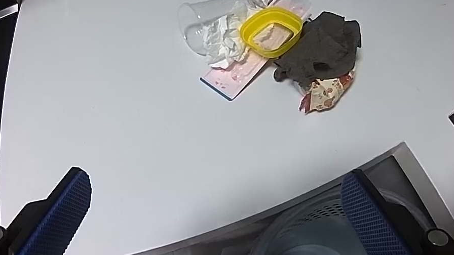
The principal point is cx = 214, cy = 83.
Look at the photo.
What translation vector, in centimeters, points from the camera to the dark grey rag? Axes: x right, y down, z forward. (12.4, -4.3, 34.3)
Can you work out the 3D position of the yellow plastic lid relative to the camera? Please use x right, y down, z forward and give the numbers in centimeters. (7.2, -6.0, 40.0)
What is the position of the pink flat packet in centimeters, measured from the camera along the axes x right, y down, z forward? (3.2, -1.1, 38.4)
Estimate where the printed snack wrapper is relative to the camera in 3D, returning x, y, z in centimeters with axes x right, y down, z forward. (12.4, 1.0, 33.7)
